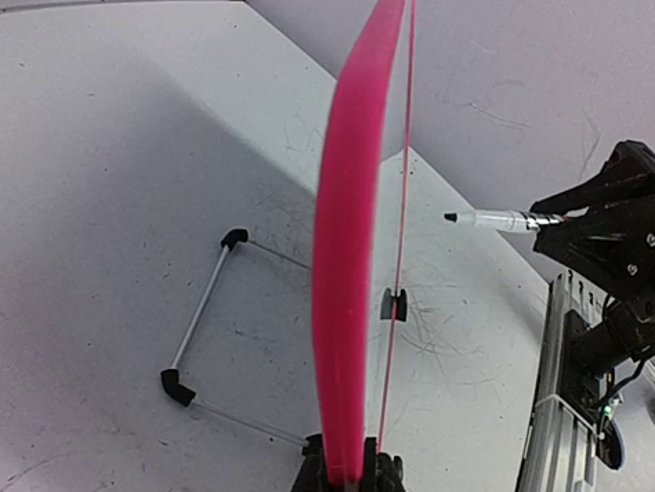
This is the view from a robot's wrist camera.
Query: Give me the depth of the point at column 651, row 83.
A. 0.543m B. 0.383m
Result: A
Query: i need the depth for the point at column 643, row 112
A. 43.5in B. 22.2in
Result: B
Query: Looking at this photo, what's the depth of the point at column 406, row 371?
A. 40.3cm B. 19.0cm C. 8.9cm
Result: A
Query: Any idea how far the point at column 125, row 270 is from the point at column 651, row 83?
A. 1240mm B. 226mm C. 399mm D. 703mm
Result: D
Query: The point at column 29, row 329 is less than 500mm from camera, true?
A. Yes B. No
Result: A
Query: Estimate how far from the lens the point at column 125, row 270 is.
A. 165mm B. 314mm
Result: B
